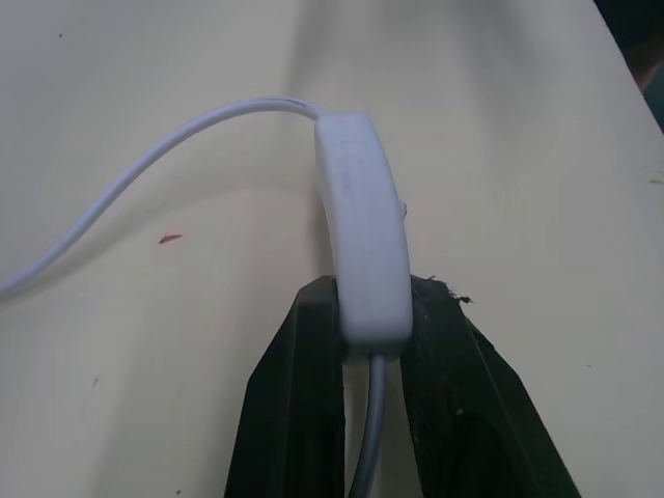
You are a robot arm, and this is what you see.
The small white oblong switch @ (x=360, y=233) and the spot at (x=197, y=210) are 7.3 centimeters apart.
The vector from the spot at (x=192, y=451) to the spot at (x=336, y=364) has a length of 5.2 centimeters.
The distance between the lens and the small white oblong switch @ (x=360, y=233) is 7.8 centimeters.
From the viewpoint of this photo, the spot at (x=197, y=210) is 13.1 centimeters away.
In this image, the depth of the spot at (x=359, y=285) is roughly 7.4 centimeters.
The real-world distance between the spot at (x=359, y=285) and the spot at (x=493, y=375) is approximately 2.6 centimeters.
